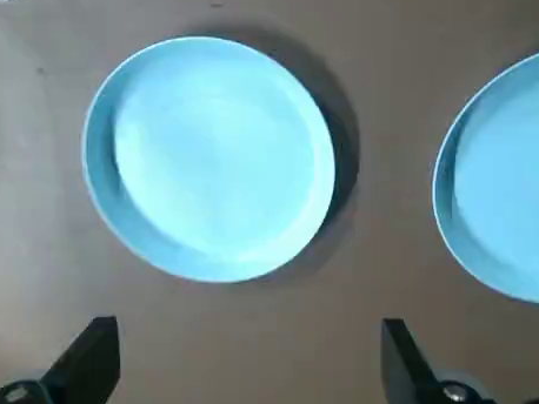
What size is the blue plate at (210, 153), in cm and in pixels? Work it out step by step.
Physical size ≈ 18.7 cm
Opposite edges: (93, 102), (324, 217)
Size in the image = √((324 - 93)² + (217 - 102)²) = 258 px
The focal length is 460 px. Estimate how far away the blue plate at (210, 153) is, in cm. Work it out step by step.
Distance = focal length · physical size / size in the image = 460 · 18.7 / 258 = 33.3 cm
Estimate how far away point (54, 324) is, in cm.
41.3
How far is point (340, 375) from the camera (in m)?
0.388
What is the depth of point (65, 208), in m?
0.372
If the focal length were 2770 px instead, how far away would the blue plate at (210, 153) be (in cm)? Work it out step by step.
Distance = focal length · physical size / size in the image = 2770 · 18.7 / 258 = 200.8 cm
